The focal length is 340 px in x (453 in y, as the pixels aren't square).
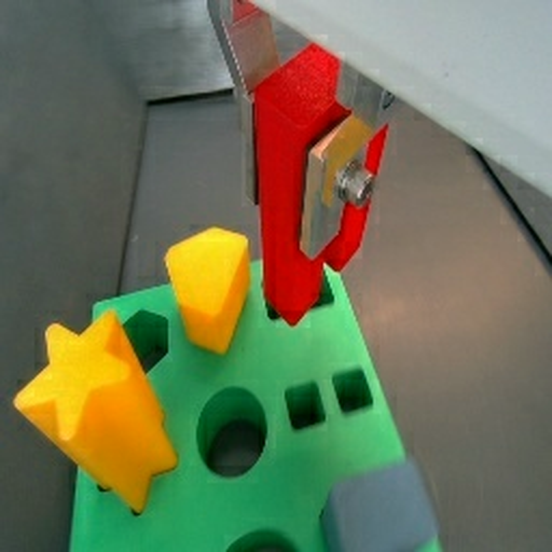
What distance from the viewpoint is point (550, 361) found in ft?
1.072

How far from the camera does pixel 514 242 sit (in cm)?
40.4

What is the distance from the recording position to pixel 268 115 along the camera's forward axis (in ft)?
0.383

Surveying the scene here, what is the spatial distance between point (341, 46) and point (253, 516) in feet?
0.713

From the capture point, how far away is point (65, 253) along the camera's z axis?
13.56 inches

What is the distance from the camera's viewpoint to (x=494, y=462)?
282 millimetres

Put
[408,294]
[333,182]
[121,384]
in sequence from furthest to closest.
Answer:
[408,294], [121,384], [333,182]

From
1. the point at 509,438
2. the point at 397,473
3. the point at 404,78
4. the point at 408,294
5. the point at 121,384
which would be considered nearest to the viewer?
the point at 404,78

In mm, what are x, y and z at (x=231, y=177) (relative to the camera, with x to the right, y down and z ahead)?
(-54, -107, 479)

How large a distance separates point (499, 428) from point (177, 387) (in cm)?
28.0

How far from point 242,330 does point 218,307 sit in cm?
5.4

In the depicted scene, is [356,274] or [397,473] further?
[356,274]

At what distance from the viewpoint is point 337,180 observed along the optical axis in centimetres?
11.3

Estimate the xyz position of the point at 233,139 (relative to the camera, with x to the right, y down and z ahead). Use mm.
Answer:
(-56, -163, 527)

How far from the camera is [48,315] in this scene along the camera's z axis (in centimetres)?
30.7

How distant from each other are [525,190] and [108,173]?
1.747 feet

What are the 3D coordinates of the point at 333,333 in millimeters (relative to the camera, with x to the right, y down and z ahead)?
(55, 35, 291)

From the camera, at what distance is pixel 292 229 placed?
141mm

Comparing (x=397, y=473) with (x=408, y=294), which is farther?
(x=408, y=294)

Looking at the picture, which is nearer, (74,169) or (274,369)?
(274,369)

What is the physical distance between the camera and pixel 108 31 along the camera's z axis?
1.837 feet

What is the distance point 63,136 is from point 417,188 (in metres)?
0.452

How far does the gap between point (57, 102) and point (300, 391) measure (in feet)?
1.296
